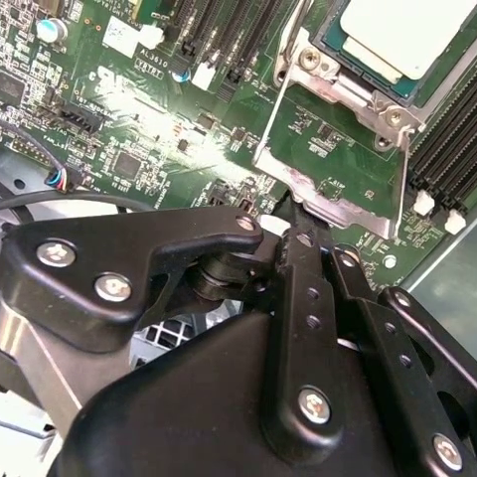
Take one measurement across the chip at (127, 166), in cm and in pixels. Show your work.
Actual span ~ 1.1 cm
Endpoints: (115, 161), (137, 171)
Span in the image = sqrt((137 - 115)**2 + (171 - 161)**2) = 24 px
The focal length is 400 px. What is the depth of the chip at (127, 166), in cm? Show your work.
Depth = focal length * actual span / span in the image = 400 * 1.1 / 24 = 18.3 cm
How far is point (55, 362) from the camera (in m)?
0.06
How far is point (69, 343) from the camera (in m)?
0.07
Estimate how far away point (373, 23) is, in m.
0.15
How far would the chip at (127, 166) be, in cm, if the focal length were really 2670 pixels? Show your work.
Depth = focal length * actual span / span in the image = 2670 * 1.1 / 24 = 122.4 cm
